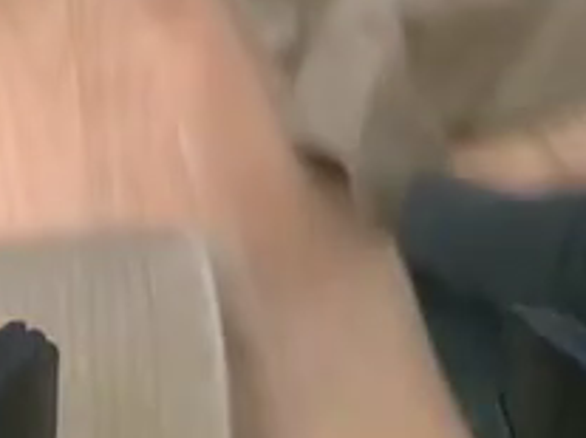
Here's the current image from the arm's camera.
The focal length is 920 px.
Tell me the distance between the point at 89,40 and the point at 295,9. In inches, please. Round it. Somewhere around 3 in.
Give me the range from the camera to the point at 89,40. In inches, please. Round it. Maybe 14 in.
What's the z-distance of the point at 94,241 from the camera in inches? Round it. It's 10 in away.
What distance is the point at 329,332 from the camera at in inches? Round it. It's roughly 11 in from the lens.
How far is the point at 341,122 from where the picture was taken in inches? Round it. It's 10 in away.
